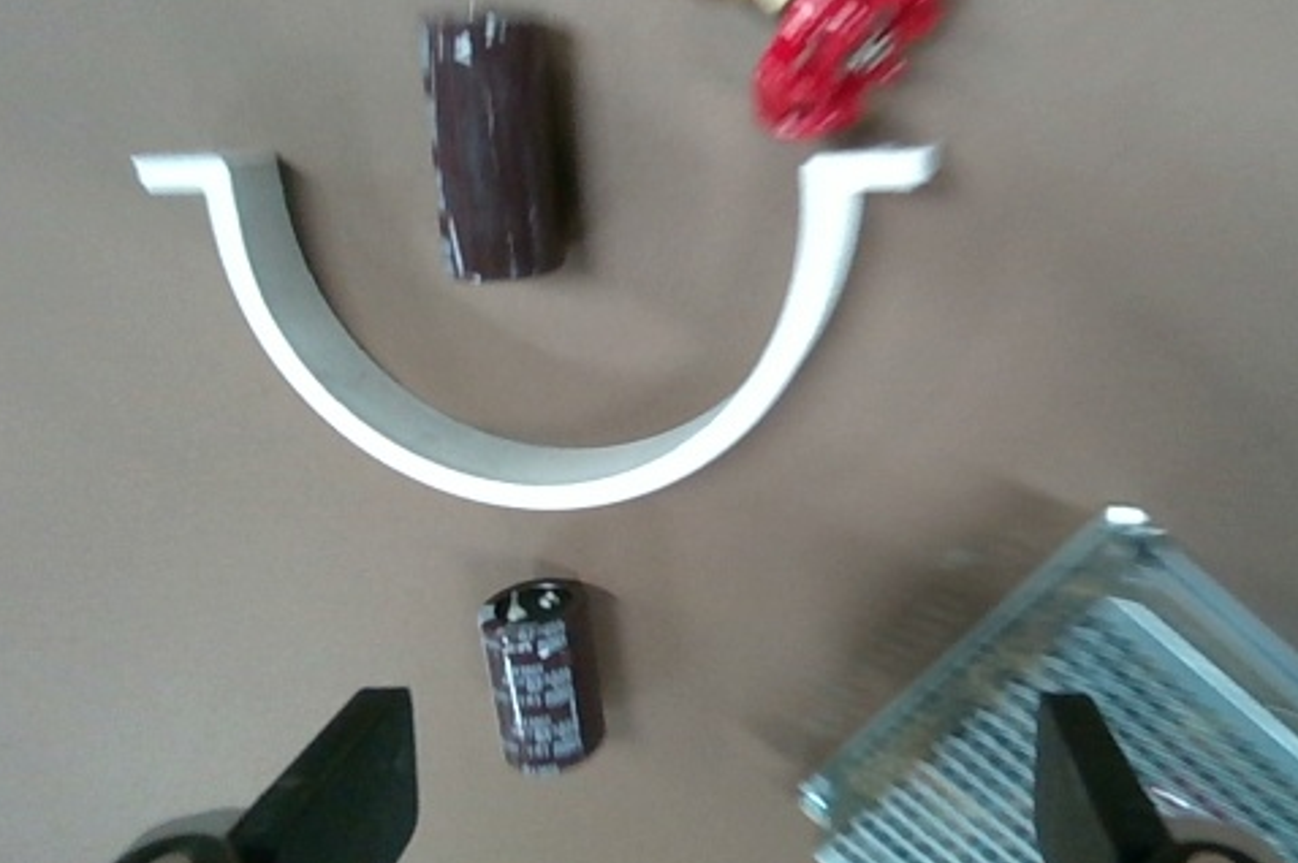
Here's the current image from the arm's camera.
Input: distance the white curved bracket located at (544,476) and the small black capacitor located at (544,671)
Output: 0.054 m
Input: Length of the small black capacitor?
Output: 0.051 m
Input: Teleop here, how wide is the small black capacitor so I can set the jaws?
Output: 0.027 m
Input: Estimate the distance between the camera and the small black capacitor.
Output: 0.282 m
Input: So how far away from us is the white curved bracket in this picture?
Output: 0.275 m
